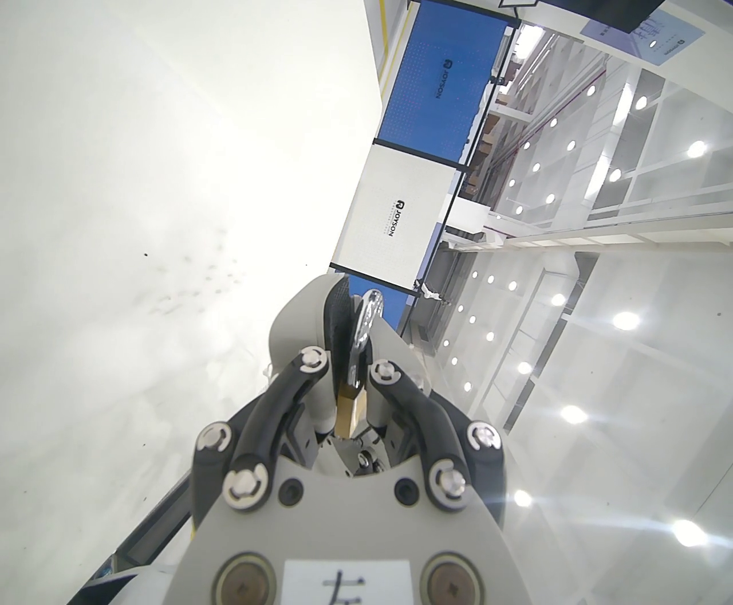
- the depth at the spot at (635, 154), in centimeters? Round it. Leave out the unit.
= 443
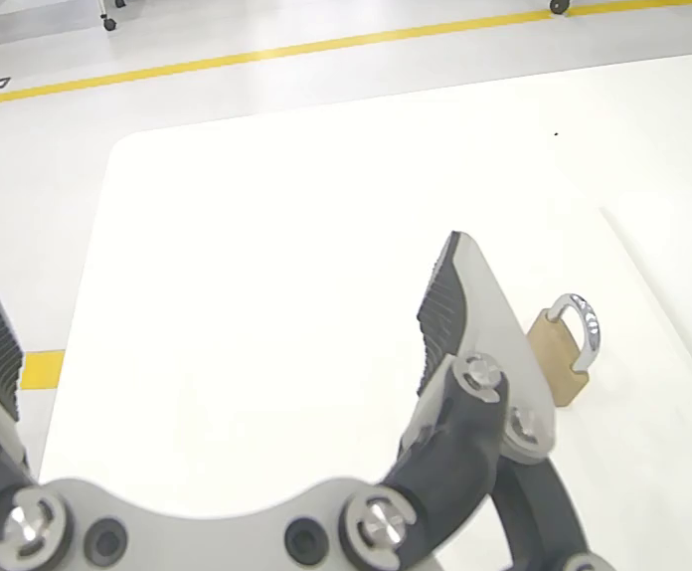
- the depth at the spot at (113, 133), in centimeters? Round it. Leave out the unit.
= 165
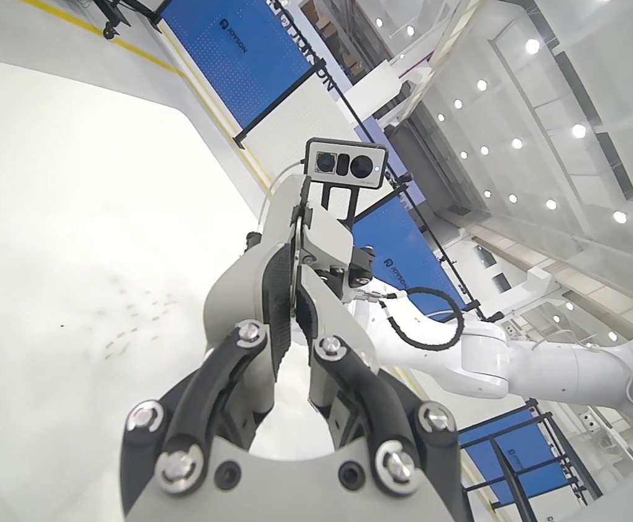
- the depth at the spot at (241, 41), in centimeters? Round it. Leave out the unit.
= 280
